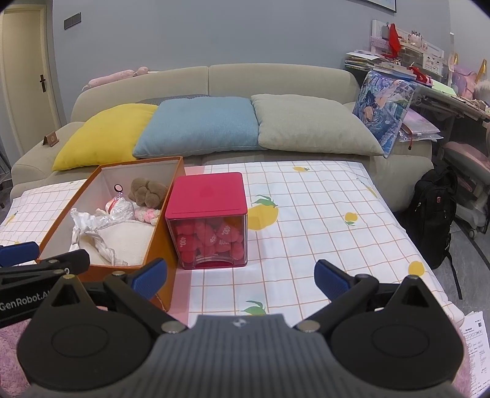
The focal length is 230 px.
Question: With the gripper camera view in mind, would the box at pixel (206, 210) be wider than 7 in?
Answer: no

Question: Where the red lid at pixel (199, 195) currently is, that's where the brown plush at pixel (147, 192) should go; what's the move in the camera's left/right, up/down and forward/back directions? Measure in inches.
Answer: right: 4.3 in; down: 0.3 in; back: 1.9 in

